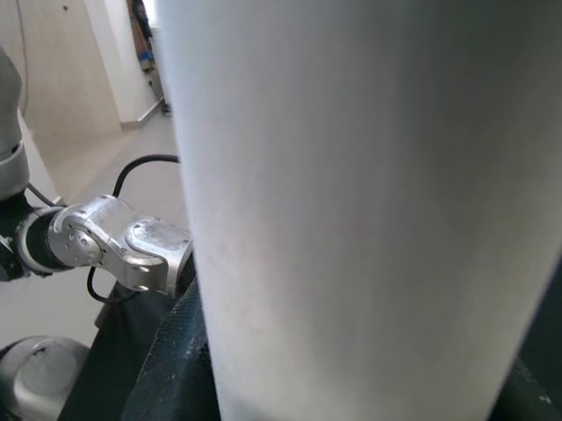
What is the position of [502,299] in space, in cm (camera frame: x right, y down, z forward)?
(3.5, 1.5, 5.7)

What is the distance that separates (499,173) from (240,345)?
0.164ft

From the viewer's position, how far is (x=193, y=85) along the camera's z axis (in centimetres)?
5.1

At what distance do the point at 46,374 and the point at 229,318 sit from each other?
0.403m

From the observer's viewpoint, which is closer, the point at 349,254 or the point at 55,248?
the point at 349,254

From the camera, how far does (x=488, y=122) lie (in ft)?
0.142

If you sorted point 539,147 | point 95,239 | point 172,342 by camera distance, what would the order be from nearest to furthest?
point 539,147, point 172,342, point 95,239

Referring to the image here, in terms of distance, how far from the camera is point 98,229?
289 mm

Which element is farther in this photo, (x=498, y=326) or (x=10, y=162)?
(x=10, y=162)

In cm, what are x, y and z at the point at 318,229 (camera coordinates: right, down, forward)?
(0.5, 0.3, 5.1)

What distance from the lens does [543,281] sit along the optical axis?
0.199ft

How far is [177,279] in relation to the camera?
274 mm

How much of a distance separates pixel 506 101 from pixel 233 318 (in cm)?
5.2

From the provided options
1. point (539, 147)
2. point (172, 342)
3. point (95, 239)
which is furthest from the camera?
point (95, 239)

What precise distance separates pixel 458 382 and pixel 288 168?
0.051 meters

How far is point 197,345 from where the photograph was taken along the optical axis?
67 mm

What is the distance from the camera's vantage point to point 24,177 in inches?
12.55

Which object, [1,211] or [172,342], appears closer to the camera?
[172,342]

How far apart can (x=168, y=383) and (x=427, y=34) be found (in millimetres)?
64

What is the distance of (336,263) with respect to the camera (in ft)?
0.172

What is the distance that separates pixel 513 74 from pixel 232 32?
34mm

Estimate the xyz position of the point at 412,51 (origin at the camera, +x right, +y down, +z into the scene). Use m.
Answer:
(0.015, -0.018, 0.040)

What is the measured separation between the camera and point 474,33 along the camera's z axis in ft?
0.129
